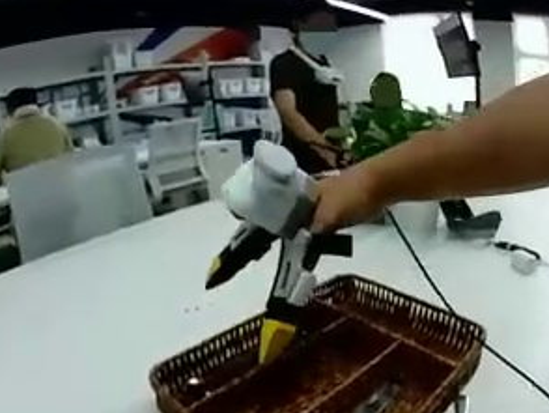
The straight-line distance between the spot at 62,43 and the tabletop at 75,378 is 568.7 cm.
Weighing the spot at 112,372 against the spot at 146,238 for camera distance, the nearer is the spot at 112,372.
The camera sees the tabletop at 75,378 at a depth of 45.6 cm.
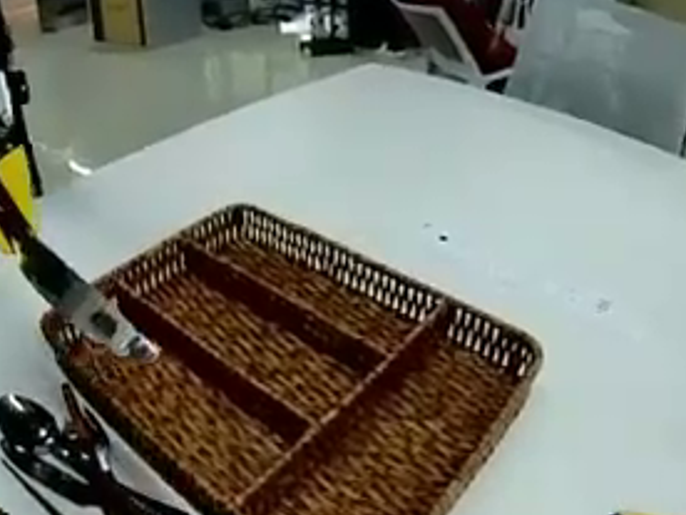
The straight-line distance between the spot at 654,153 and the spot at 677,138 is 10.8 cm.
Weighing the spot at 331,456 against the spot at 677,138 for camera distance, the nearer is the spot at 331,456.
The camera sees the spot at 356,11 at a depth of 445.6 cm.
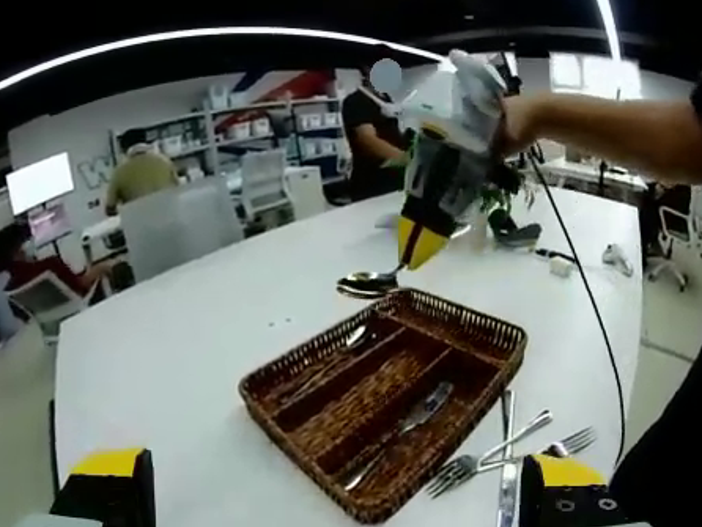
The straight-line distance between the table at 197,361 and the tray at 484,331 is 50.3 cm.
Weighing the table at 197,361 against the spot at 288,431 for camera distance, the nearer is the spot at 288,431.
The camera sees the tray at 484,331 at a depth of 50.4 cm.
